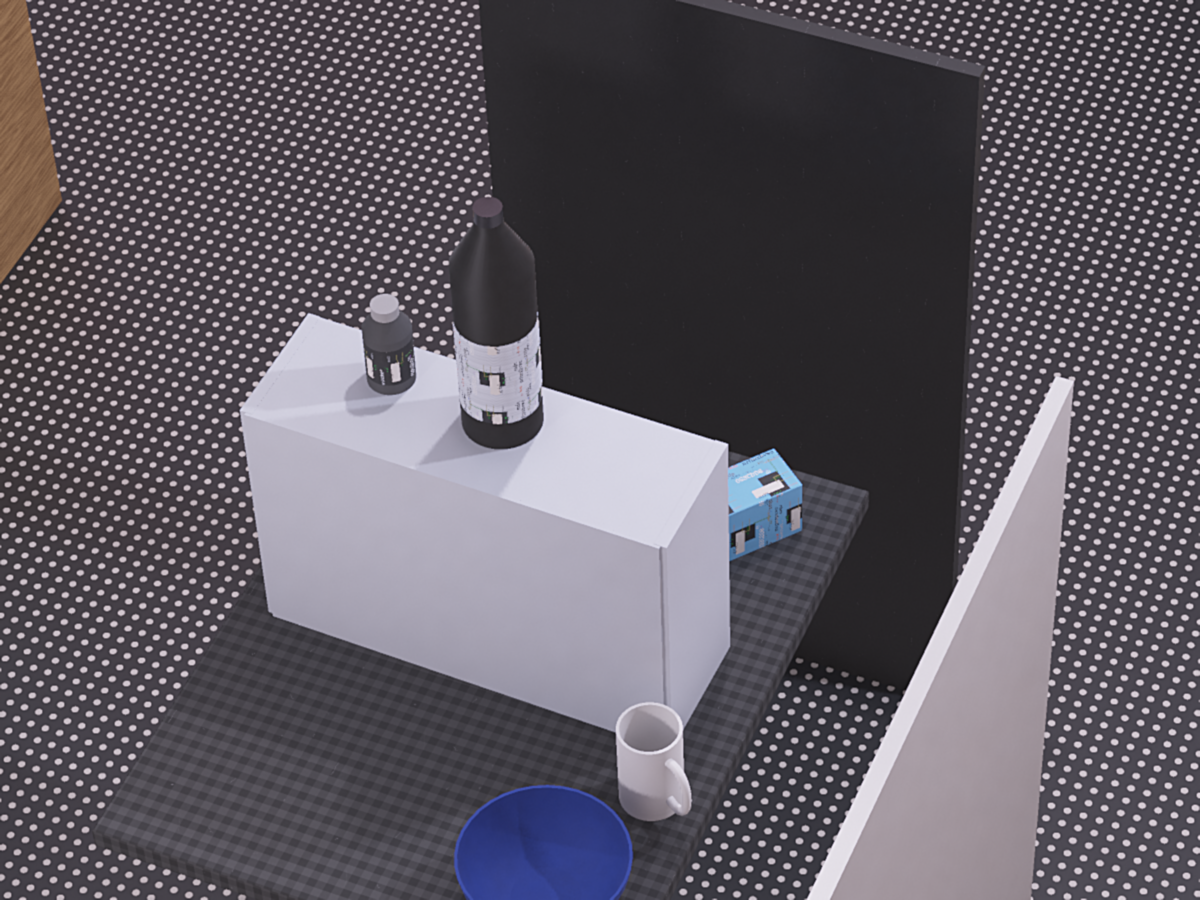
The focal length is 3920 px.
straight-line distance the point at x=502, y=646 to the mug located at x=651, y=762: 24 cm
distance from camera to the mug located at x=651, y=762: 414 cm
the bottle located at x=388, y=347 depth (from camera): 414 cm
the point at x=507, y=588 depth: 420 cm
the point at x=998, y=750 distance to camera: 446 cm
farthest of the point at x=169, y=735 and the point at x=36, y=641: The point at x=36, y=641
